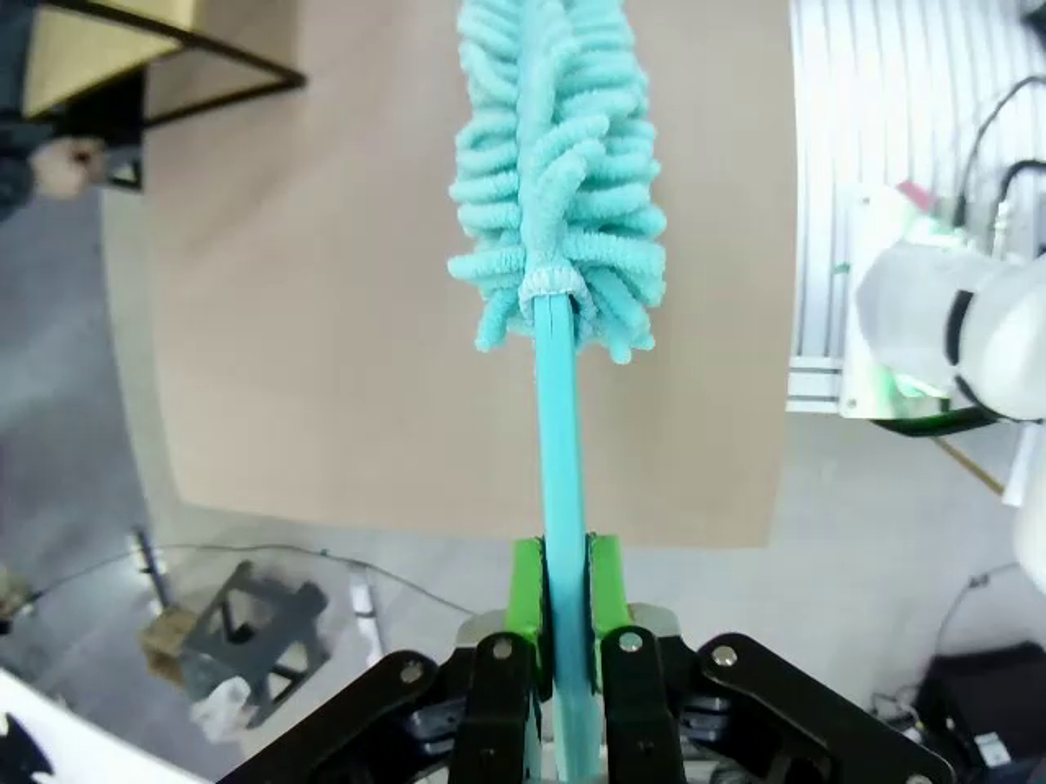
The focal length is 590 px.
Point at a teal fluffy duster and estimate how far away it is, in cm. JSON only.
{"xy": [558, 167], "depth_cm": 13.6}
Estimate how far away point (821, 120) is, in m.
0.487
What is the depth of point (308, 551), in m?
1.640
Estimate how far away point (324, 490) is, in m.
0.528
